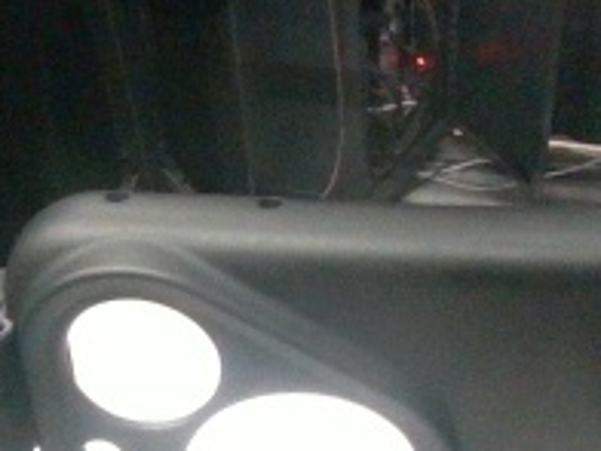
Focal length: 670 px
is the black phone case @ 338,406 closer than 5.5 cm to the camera no
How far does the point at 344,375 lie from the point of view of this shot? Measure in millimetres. 76 mm
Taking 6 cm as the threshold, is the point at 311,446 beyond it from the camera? yes
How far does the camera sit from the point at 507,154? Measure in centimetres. 185 cm
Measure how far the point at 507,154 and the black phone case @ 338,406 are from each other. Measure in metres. 1.87 m
